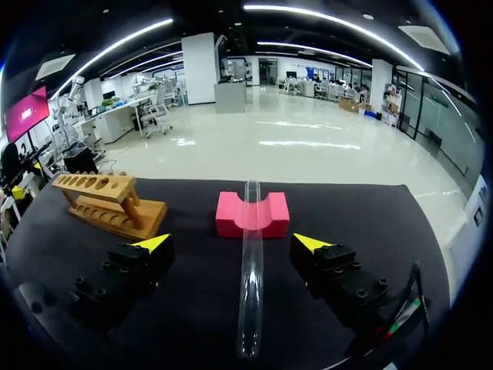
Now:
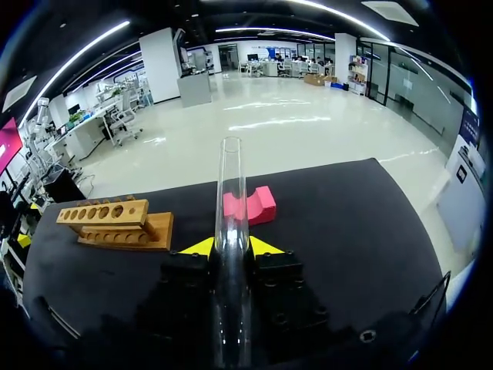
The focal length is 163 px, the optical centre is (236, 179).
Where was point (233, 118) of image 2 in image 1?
[264, 132]
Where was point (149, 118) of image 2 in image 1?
[181, 117]
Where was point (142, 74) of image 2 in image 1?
[181, 74]
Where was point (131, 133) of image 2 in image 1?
[160, 128]
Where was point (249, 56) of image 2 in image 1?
[287, 73]
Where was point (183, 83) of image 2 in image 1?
[219, 89]
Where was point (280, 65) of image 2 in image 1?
[317, 86]
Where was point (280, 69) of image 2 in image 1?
[316, 90]
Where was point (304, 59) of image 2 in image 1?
[341, 83]
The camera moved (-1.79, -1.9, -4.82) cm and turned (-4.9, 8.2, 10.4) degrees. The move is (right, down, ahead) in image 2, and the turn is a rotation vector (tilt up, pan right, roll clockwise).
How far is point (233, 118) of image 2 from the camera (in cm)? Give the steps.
Match in image 1: (264, 132)
Lens distortion: small
With the camera's turn undone = (264, 132) rotated by (4.9, -8.2, -10.4) degrees = (231, 115)
Disparity in y = 115 - 118 = -3 px, too small to triangulate
Depth ≈ 256.7 cm
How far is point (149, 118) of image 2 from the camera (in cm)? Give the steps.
Match in image 1: (181, 117)
Lens distortion: too large to triangulate
Depth ≈ 322.1 cm
